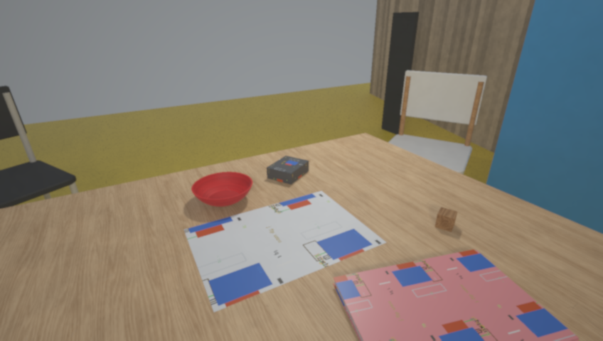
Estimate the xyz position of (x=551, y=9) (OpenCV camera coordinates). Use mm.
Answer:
(1138, -733, 1458)

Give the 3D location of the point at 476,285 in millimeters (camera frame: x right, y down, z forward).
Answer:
(241, 159, 441)

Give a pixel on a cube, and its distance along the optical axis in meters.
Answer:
[446,219], 0.569 meters

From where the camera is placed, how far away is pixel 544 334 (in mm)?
372

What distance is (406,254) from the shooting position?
1.705ft

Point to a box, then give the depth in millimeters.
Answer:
(287, 170), 746 millimeters

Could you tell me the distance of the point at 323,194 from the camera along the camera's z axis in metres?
0.701

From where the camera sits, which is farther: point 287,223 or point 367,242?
point 287,223

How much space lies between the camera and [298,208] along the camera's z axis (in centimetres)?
64.9

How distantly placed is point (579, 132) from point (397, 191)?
51.91 inches

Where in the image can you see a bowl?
(222, 188)

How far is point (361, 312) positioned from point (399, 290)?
2.62 inches

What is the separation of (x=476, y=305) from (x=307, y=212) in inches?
12.65

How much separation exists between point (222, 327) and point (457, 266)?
0.344 metres

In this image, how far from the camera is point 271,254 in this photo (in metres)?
0.522

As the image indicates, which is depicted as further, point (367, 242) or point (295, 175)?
point (295, 175)

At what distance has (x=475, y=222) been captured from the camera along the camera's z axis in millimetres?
599

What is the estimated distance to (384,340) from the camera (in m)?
0.368

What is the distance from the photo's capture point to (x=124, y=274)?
0.485 meters

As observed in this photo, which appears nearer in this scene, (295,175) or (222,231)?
(222,231)
